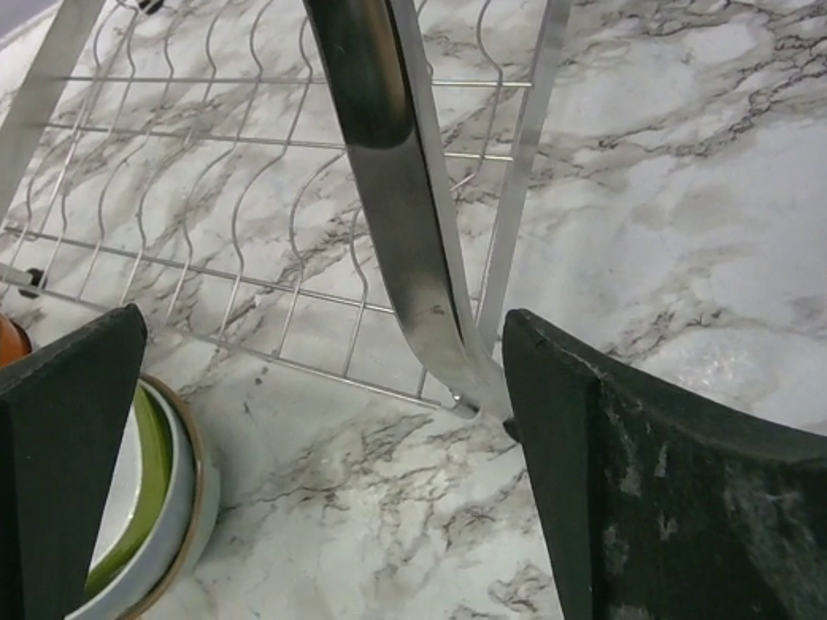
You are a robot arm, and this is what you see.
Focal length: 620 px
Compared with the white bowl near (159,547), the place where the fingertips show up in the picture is higher.
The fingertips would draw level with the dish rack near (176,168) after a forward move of 25.7 centimetres.
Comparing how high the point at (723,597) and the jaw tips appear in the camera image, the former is lower.
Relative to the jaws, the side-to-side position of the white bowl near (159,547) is 7.3 centimetres left.
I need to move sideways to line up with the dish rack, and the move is 11.5 centimetres left.
